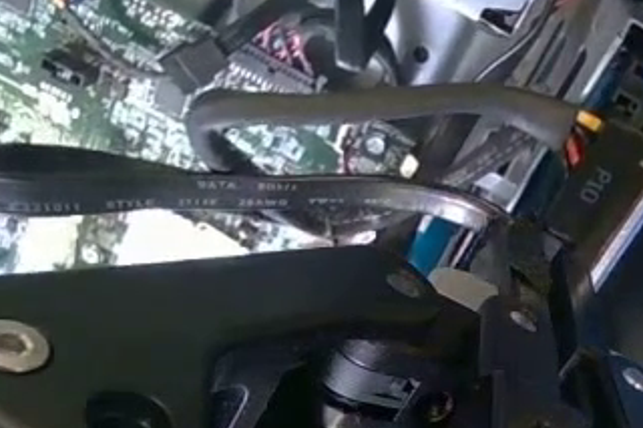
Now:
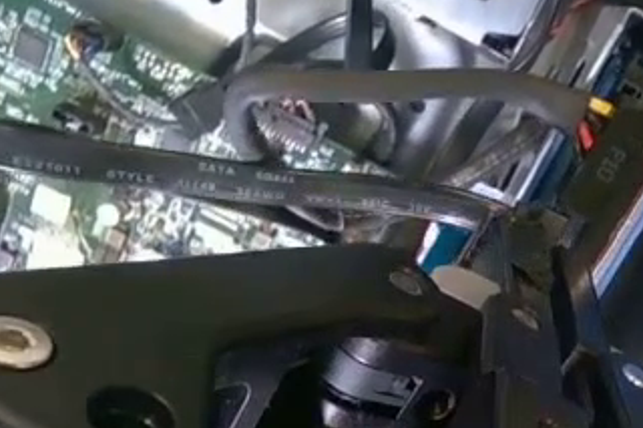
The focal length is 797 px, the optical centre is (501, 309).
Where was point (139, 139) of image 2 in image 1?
[133, 88]
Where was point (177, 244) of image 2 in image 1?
hidden
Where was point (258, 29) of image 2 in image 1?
out of view
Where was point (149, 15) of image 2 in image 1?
out of view
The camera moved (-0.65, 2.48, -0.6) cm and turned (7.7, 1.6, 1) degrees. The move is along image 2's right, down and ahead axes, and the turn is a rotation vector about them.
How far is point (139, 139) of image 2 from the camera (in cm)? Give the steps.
In image 1: (133, 88)
Lens distortion: small
Without the rotation = (133, 88) rotated by (-7.7, -1.6, -1) degrees = (113, 204)
Shift in y = 204 − 139 = 65 px
Pixels from centre = 204 − 309 = -105 px
Depth = (focal length × move down − pixels from centre × move ahead) ÷ shift = (797 × 2.48 − (-105) × (-0.6)) ÷ 65 = (1976.56 − 63) ÷ 65 = 1913.56 ÷ 65 = 29.4 cm
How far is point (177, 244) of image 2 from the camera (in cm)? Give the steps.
In image 1: hidden, so can't triangulate
Depth ≈ 30.8 cm
